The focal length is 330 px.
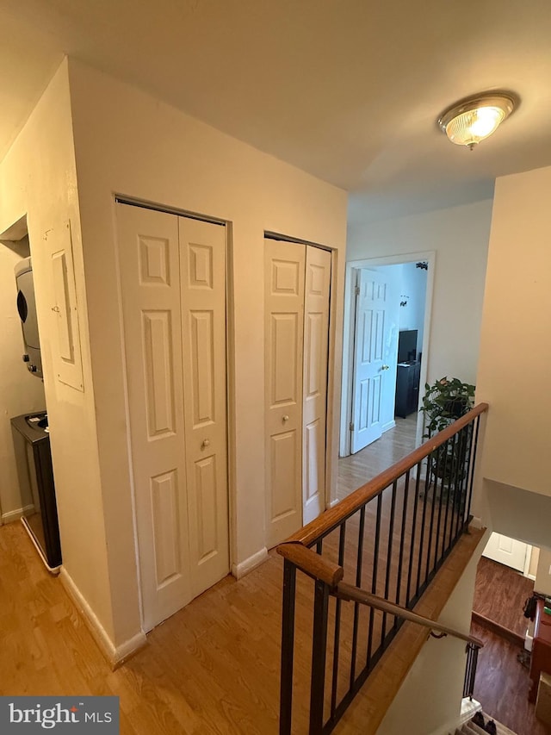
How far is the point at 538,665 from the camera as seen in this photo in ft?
11.7

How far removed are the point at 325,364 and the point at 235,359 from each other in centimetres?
89

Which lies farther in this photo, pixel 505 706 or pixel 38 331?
pixel 505 706

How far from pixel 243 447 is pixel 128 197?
52.4 inches

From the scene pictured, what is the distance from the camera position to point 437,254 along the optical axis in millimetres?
3016

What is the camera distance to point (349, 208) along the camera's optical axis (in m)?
2.91

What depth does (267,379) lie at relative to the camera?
204cm

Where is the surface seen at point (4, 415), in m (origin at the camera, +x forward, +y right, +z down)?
(2.45, -1.98, 0.35)

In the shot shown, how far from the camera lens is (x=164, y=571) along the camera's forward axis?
1.66 metres

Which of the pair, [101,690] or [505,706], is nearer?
[101,690]

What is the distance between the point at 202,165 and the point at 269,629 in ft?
7.41

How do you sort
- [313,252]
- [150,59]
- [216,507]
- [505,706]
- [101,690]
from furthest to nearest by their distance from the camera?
1. [505,706]
2. [313,252]
3. [216,507]
4. [101,690]
5. [150,59]

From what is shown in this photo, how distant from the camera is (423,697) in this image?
1764 millimetres

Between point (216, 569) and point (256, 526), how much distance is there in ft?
1.06

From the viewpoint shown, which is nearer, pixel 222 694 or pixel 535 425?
pixel 222 694

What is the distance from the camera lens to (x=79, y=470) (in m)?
1.53

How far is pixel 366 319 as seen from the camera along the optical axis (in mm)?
3760

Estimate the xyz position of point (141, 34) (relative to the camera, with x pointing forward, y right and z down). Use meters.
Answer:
(1.05, -0.42, -1.04)

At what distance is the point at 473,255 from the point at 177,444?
2.79m

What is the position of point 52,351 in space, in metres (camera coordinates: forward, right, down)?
(1.62, -1.08, -0.08)

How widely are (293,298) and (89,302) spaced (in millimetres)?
1189

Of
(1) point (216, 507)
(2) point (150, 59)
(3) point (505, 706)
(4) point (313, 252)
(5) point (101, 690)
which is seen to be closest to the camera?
(2) point (150, 59)

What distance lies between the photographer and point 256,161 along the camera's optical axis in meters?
1.78
